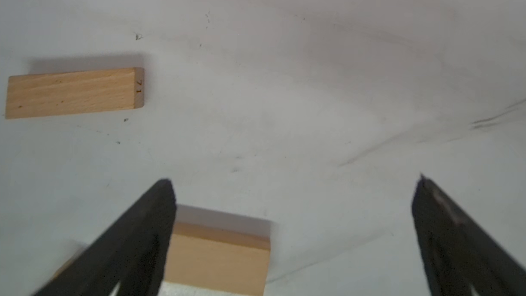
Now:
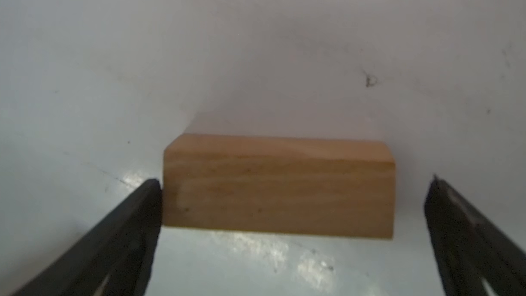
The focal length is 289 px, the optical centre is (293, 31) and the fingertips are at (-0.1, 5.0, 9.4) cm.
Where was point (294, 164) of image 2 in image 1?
[77, 75]
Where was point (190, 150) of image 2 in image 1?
[24, 75]
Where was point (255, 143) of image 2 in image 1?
[64, 76]
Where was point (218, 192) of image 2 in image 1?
[38, 94]
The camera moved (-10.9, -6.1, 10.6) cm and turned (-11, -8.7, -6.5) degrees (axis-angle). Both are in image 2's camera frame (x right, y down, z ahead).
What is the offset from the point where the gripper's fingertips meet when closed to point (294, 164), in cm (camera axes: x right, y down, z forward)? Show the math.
Same point in image 1: (77, 75)
Lens distortion: small
Corrected for the turn = (77, 75) rotated by (11, 8.7, 6.5) degrees = (139, -2)
Parallax in y = -2 - 164 = -166 px
Pixels from centre = -2 - 31 = -33 px
Depth = (focal length * move down - pixels from centre * move ahead) / parallax = (289 * (-6.1) - (-33) * 10.6) / (-166) = (-1762.9 - (-349.8)) / (-166) = -1413.1 / (-166) = 8.5 cm
Right of the camera: about 0.0 cm
Down from the camera: about 3.7 cm
Offset = (right, down, depth) - fingertips = (0.0, 3.7, 8.5) - (-0.1, 5.0, 9.4) = (0.1, -1.3, -0.9) cm
Is that point where the fingertips would close? maybe
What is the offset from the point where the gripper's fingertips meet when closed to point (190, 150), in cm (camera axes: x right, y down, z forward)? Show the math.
Same point in image 1: (24, 75)
Lens distortion: small
Corrected for the turn = (24, 75) rotated by (11, 8.7, 6.5) degrees = (97, -7)
Parallax in y = -7 - 150 = -157 px
Pixels from centre = -7 - 31 = -38 px
Depth = (focal length * move down - pixels from centre * move ahead) / parallax = (289 * (-6.1) - (-38) * 10.6) / (-157) = (-1762.9 - (-402.8)) / (-157) = -1360.1 / (-157) = 8.7 cm
Right of the camera: about -3.1 cm
Down from the camera: about 3.3 cm
Offset = (right, down, depth) - fingertips = (-3.1, 3.3, 8.7) - (-0.1, 5.0, 9.4) = (-3.0, -1.7, -0.7) cm
Is that point where the fingertips would close? no
